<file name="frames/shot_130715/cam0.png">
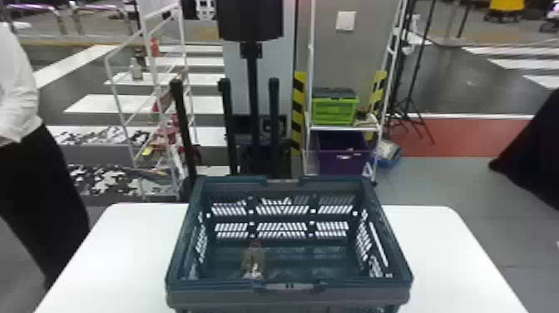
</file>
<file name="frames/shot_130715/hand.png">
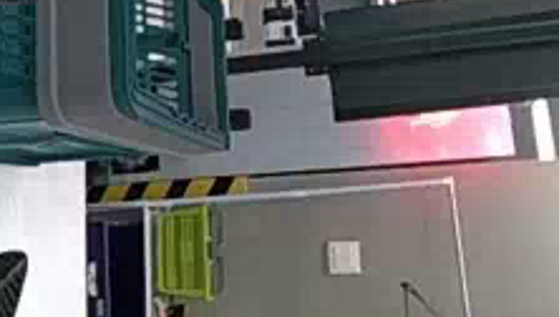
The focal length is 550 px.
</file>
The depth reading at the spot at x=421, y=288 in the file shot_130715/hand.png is 224 cm.
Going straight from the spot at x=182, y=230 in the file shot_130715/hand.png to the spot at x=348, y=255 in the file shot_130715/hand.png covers 70 cm.
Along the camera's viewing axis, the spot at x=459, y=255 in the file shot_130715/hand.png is 208 cm out.
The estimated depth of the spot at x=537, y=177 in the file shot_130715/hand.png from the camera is 222 cm.
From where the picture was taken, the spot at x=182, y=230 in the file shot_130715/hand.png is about 202 cm away.
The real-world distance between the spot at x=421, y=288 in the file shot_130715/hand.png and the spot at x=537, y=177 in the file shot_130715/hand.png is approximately 63 cm.
